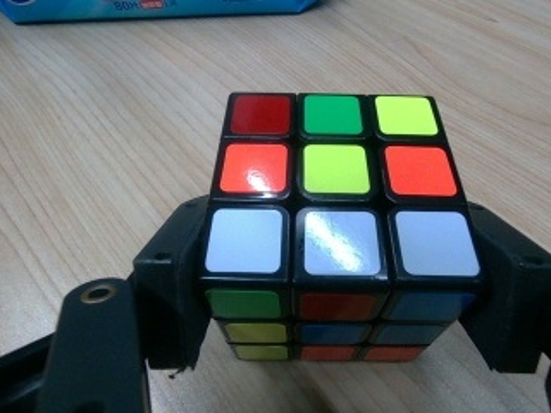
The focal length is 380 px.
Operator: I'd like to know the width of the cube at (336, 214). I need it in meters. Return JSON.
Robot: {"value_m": 0.050}
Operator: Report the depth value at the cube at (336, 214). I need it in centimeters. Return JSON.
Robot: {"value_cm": 7.1}
